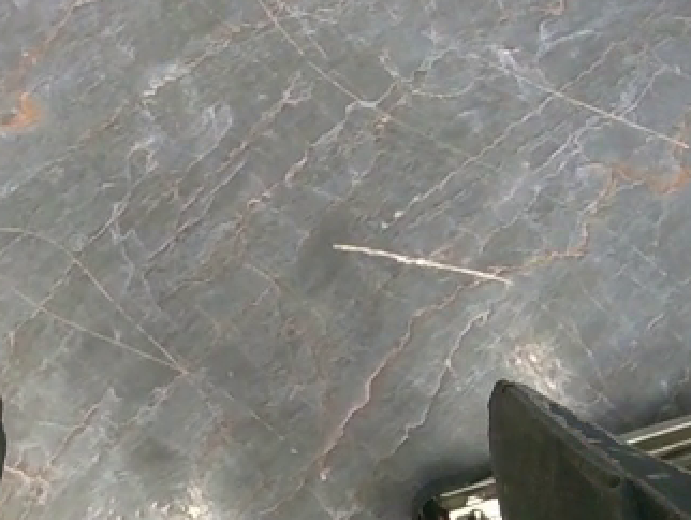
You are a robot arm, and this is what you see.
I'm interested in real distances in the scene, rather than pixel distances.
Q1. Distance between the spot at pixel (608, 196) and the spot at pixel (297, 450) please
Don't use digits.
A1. sixteen centimetres

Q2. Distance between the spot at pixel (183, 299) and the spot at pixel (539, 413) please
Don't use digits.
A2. twenty-one centimetres

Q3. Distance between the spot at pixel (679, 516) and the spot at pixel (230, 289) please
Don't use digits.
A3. twenty-four centimetres

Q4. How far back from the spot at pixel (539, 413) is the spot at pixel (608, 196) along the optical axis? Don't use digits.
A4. twenty-one centimetres

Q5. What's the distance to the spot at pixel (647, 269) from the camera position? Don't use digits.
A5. thirty-four centimetres

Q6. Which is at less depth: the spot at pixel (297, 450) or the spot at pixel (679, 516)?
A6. the spot at pixel (679, 516)

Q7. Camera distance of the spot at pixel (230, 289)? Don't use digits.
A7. thirty-two centimetres

